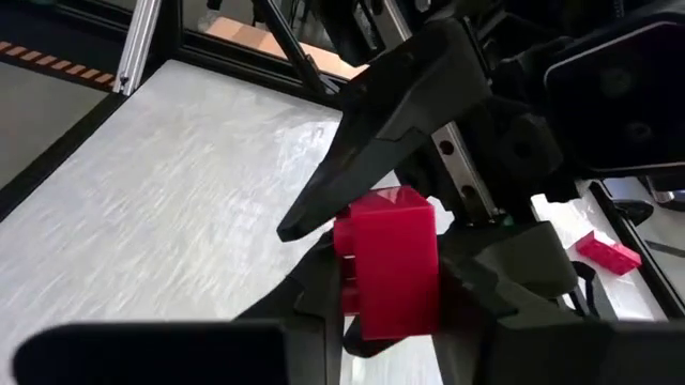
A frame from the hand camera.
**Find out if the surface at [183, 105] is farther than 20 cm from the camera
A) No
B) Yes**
B

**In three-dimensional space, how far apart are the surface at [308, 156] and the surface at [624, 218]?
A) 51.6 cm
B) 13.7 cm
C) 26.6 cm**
A

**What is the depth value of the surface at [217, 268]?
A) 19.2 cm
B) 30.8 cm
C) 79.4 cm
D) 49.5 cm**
B

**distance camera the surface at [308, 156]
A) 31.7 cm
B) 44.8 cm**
B

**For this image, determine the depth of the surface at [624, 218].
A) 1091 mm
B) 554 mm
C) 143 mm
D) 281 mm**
B

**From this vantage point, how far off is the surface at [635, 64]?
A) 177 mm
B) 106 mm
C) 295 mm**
B

